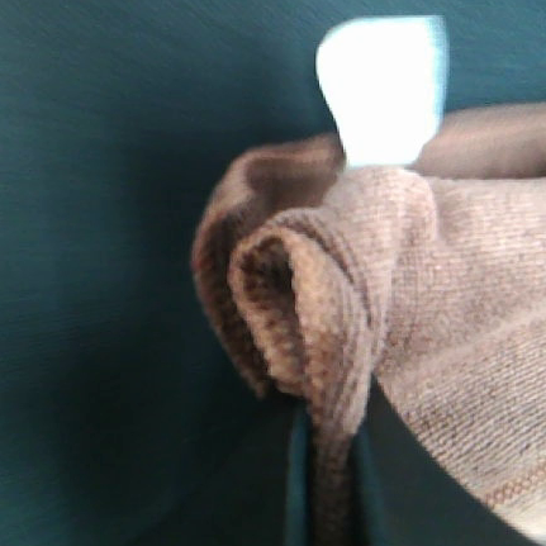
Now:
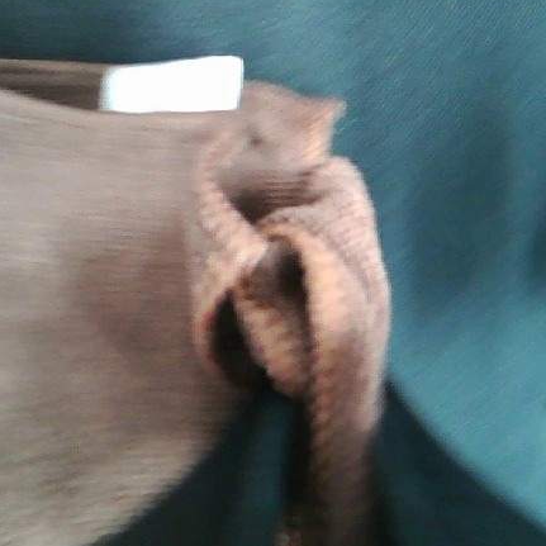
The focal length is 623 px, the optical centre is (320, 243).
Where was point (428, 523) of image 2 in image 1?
on the gripper
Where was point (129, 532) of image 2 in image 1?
on the gripper
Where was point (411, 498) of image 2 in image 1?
on the gripper
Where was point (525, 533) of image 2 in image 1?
on the gripper
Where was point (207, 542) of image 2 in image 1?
on the gripper
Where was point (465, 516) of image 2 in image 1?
on the gripper
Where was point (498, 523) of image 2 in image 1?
on the gripper
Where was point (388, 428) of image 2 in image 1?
on the gripper
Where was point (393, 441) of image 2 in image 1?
on the gripper
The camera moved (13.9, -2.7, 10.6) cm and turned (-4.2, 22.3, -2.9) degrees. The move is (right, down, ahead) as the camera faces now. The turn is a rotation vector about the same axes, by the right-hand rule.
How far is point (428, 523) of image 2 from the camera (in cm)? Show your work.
Match in image 1: it moves with the camera, so can't triangulate
Depth by eye ≈ 6.8 cm
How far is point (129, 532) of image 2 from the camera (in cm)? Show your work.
Match in image 1: it moves with the camera, so can't triangulate
Depth by eye ≈ 6.6 cm
